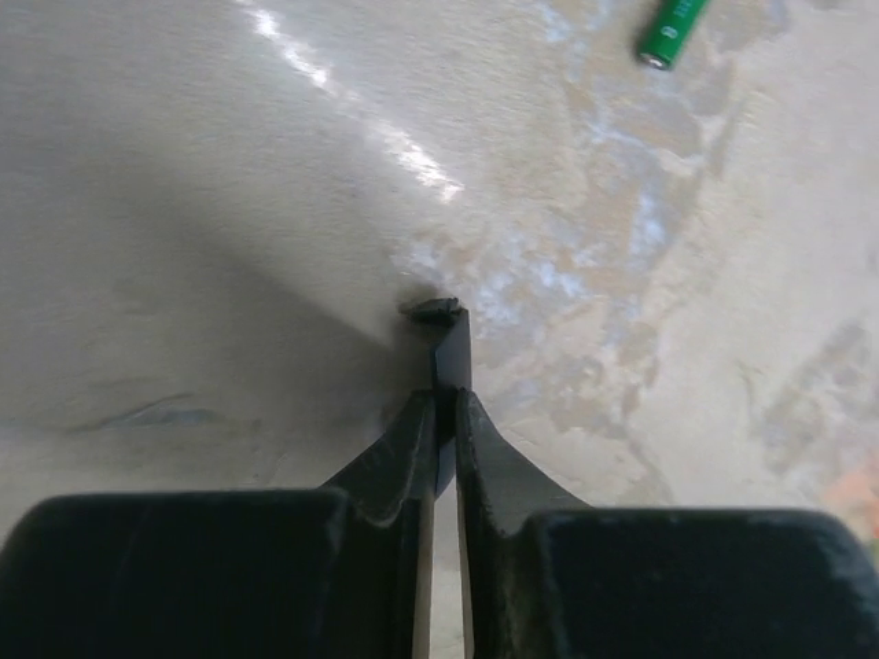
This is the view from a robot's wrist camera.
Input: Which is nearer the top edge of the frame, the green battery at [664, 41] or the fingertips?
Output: the green battery at [664, 41]
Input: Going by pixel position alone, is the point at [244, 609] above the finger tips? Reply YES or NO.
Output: NO
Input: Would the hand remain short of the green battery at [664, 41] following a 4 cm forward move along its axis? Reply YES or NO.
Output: YES
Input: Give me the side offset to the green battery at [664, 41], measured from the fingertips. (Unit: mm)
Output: right 55 mm
